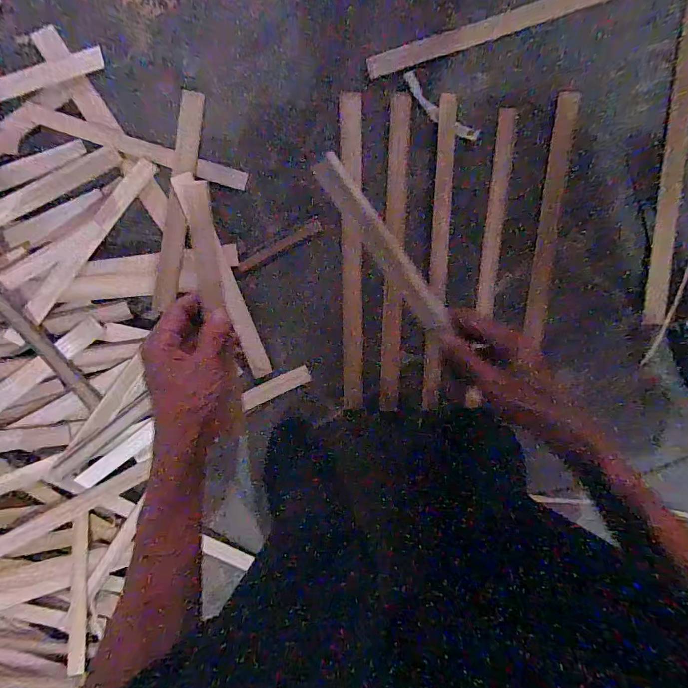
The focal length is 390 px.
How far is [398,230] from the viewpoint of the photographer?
0.422 meters

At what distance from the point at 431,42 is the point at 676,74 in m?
0.245

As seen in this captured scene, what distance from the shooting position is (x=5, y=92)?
39.8 centimetres

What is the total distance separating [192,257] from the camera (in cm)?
42.3

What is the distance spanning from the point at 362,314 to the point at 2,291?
364 millimetres

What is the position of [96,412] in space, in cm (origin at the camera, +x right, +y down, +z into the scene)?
(-27.7, 7.7, 43.6)

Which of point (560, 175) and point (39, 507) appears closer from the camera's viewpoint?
point (560, 175)

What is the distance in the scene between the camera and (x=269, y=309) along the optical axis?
17.37 inches

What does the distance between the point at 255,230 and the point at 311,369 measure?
166mm

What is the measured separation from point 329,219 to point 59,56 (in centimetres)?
32.5

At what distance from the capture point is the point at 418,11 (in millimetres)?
386

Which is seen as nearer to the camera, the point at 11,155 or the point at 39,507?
the point at 11,155

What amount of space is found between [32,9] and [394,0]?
0.370 metres

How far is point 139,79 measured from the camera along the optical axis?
40.8 cm

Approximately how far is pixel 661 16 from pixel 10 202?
669 millimetres

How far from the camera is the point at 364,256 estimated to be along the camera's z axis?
428 mm

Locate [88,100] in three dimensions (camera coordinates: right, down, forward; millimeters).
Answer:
(-269, -257, 411)

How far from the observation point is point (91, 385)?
0.431 metres

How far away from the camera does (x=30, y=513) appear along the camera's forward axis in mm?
459

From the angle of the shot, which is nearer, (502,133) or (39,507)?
(502,133)

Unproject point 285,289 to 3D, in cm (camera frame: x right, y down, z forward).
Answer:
(-6.6, -6.2, 44.1)
